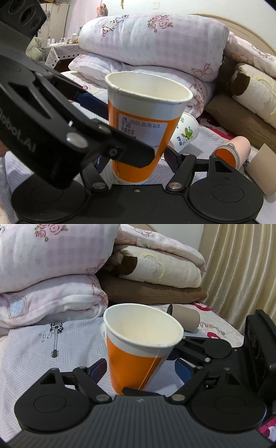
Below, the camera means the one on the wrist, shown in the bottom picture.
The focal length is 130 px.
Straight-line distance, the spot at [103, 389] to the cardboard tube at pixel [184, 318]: 305 millimeters.
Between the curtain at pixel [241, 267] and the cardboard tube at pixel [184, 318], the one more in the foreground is the cardboard tube.
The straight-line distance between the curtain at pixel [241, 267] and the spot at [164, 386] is 1137 millimeters.
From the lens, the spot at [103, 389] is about 195 millimeters away.
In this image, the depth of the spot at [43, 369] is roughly 186 millimeters.
